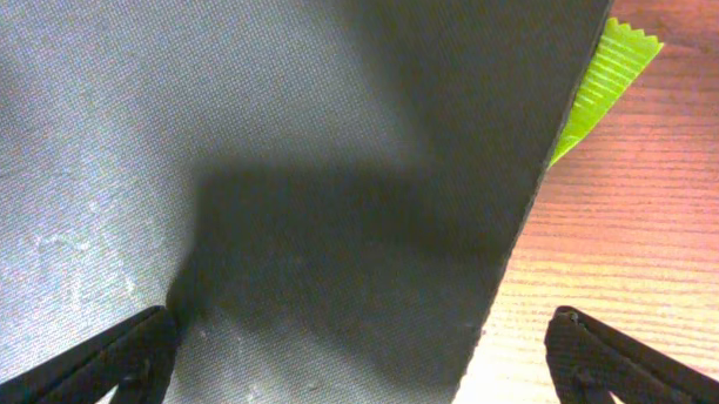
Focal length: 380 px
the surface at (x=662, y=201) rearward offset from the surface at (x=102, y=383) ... 9.7 centimeters
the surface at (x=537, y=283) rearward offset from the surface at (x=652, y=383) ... 10.9 centimeters
